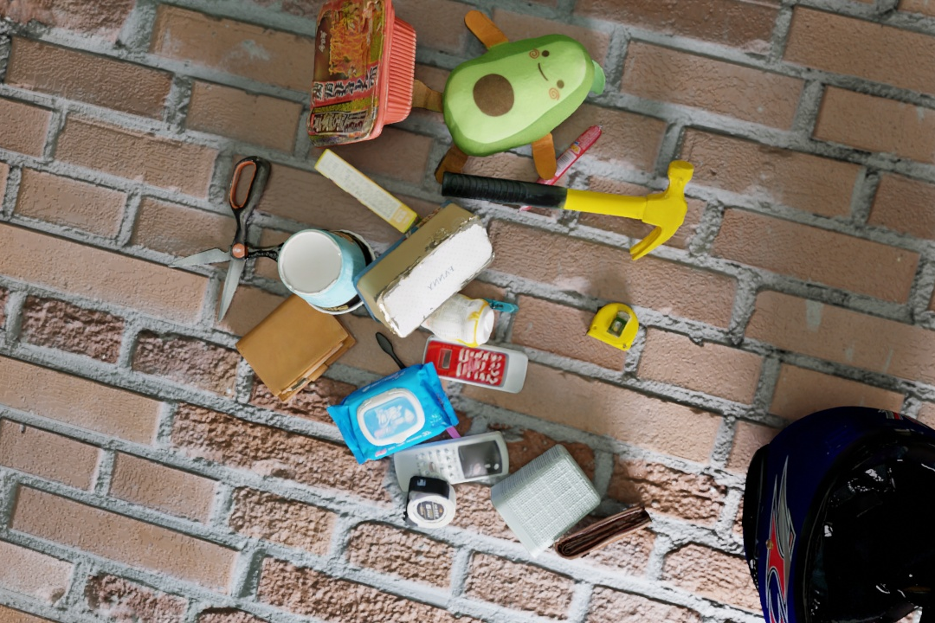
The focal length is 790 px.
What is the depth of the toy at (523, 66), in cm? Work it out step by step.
Edge pixels: (413, 86), (604, 86)
Physical span across the view: about 23.7 cm
Apparent span = 604 - 413 = 191 px
Depth = focal length * physical span / apparent span = 790 * 23.7 / 191 = 98.0 cm
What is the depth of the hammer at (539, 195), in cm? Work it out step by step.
Edge pixels: (441, 193), (689, 181)
Physical span across the view: about 30.6 cm
Apparent span = sqrt((689 - 441)^2 + (193 - 181)^2) = 248 px
Depth = focal length * physical span / apparent span = 790 * 30.6 / 248 = 97.5 cm
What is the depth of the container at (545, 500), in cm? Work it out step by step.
Edge pixels: (508, 527), (582, 470)
Physical span across the view: about 11.8 cm
Apparent span = sqrt((582 - 508)^2 + (527 - 470)^2) = 93 px
Depth = focal length * physical span / apparent span = 790 * 11.8 / 93 = 100.2 cm
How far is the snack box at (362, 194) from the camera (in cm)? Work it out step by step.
Edge pixels: (319, 157), (413, 226)
Physical span across the view: about 14.8 cm
Apparent span = sqrt((413 - 319)^2 + (226 - 157)^2) = 117 px
Depth = focal length * physical span / apparent span = 790 * 14.8 / 117 = 99.9 cm
